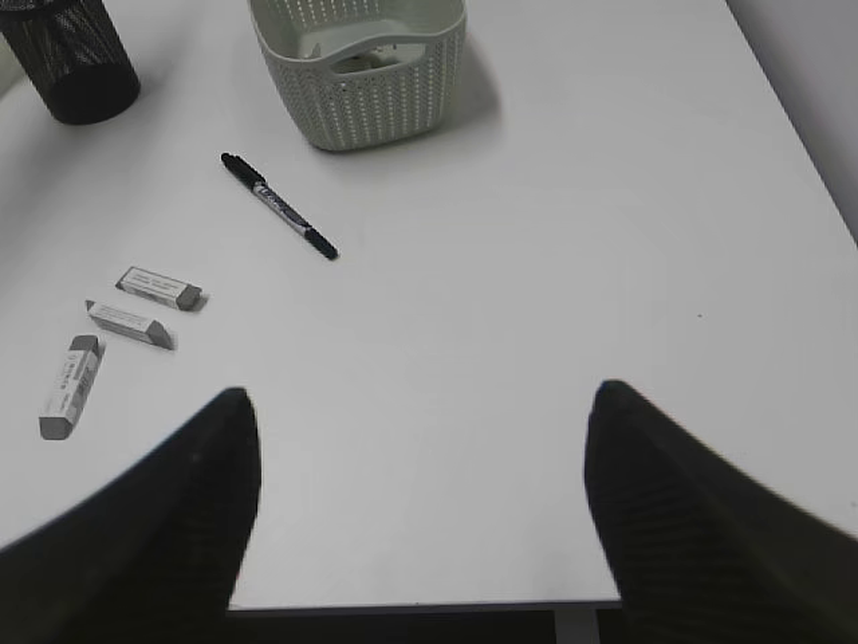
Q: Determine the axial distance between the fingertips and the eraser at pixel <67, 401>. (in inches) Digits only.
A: 9.1
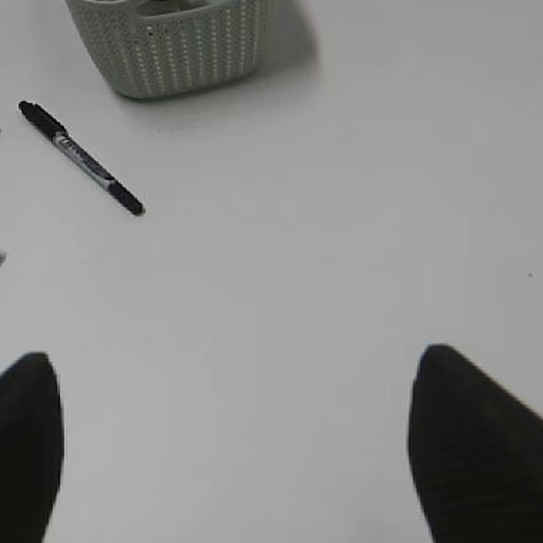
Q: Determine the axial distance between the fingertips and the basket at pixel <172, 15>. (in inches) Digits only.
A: 14.8
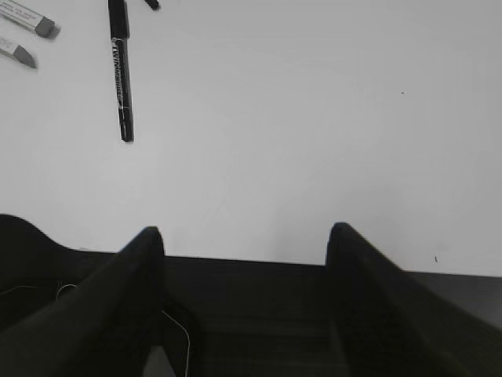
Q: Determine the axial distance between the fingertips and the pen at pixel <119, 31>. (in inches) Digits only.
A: 10.6
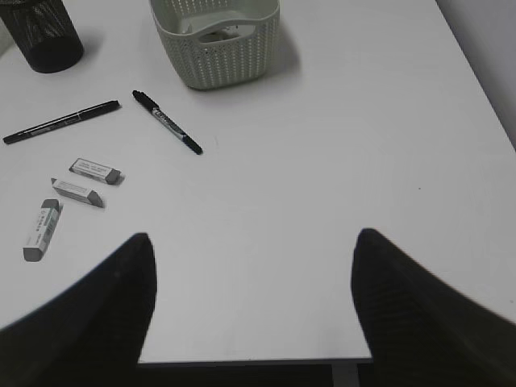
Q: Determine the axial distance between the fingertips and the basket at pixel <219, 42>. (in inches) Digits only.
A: 15.0
